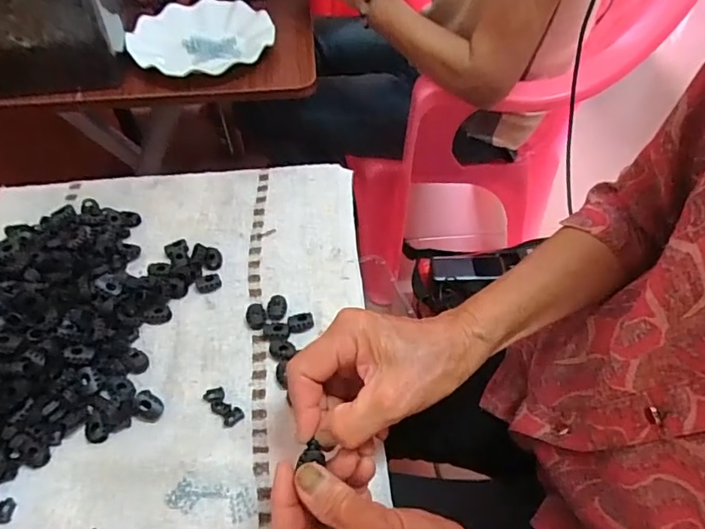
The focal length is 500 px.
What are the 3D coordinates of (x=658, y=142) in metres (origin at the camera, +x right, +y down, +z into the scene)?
(0.202, -0.080, 0.326)

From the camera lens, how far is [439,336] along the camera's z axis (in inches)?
12.03

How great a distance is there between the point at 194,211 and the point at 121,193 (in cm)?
9.0

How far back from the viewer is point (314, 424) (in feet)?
1.01

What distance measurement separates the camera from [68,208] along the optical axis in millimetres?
532

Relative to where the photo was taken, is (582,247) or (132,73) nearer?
(582,247)

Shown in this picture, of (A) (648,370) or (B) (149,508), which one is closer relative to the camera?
(A) (648,370)

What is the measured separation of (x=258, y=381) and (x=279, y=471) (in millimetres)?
115

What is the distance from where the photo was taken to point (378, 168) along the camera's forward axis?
886 millimetres

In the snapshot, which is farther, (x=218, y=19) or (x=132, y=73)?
(x=218, y=19)

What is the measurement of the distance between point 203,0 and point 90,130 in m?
0.25

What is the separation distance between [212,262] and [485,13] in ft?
1.29

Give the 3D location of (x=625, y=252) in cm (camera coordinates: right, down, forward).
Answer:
(19.9, -0.8, 35.8)

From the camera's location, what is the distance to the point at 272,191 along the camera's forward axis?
55.4 cm

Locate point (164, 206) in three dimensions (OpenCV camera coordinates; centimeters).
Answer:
(-19.5, -5.9, 54.0)

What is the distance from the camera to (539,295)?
340 millimetres

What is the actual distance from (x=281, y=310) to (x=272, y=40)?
15.44 inches

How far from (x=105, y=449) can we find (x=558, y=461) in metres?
0.33

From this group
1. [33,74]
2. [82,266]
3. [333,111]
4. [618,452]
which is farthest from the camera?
[333,111]

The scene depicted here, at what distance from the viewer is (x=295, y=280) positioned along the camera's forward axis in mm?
470

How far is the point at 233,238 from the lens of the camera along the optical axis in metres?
0.50

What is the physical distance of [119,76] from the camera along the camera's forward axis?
0.62 meters

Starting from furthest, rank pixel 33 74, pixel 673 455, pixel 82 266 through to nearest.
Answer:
pixel 33 74, pixel 82 266, pixel 673 455
